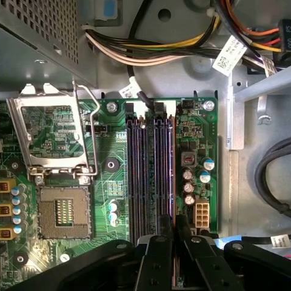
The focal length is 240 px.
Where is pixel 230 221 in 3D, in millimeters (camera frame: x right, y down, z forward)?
(70, 63, 194)

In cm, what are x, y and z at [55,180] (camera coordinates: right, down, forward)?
(-6.9, 2.7, 18.6)

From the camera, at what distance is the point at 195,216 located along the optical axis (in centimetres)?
17.1

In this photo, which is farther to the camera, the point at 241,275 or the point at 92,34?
the point at 92,34

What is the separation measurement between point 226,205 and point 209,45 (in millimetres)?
126

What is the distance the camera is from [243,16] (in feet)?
0.47

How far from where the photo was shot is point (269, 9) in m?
0.14

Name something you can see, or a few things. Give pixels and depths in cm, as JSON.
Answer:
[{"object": "CPU socket", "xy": [62, 209], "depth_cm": 18.8}]

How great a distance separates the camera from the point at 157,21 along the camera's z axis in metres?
0.18

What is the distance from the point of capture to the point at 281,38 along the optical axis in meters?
0.15

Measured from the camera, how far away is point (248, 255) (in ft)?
0.31

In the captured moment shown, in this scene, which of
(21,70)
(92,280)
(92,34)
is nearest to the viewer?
(92,280)

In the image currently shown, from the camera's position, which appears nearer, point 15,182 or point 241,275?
point 241,275

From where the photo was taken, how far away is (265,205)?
193 mm

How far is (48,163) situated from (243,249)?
0.14 m

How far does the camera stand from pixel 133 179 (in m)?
0.18

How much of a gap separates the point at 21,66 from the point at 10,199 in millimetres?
112

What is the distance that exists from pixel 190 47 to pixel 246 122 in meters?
0.07
